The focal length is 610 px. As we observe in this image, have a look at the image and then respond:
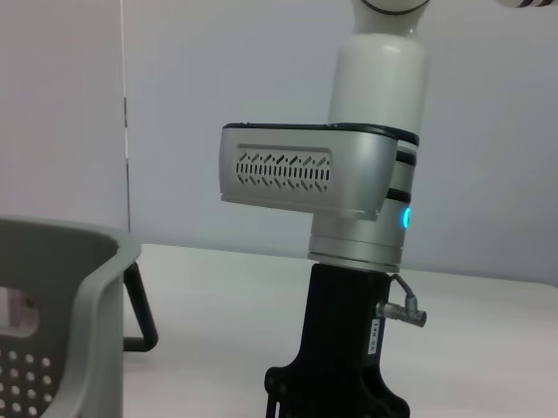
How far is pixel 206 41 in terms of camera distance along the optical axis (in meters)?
0.817

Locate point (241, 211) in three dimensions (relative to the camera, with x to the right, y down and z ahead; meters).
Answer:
(-0.053, 0.004, 0.863)

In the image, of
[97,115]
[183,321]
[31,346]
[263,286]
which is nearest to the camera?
[31,346]

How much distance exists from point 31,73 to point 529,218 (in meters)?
0.649

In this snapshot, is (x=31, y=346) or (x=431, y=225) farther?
(x=431, y=225)

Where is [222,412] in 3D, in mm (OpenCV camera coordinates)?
(-44, 161, 478)

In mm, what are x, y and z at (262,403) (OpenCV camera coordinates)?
(-13, 158, 491)

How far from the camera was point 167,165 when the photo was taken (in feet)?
2.855

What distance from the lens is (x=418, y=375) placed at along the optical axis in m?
0.546

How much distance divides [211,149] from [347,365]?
0.550 metres

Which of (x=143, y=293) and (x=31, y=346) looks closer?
(x=31, y=346)

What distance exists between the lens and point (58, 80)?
2.552ft

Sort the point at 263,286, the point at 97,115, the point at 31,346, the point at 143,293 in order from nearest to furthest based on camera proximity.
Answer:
the point at 31,346 → the point at 143,293 → the point at 263,286 → the point at 97,115

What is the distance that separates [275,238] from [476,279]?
0.274 m

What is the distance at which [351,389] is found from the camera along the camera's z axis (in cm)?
34.3

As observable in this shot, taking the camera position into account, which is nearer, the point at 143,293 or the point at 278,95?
the point at 143,293

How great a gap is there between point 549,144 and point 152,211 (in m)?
0.541

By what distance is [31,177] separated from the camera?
777 mm

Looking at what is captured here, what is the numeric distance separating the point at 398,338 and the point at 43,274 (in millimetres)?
404

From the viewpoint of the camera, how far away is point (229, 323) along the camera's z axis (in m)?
0.631

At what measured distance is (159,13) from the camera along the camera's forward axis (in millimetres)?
820

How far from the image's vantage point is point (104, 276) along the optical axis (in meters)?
0.229

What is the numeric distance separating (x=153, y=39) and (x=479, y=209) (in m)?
0.490
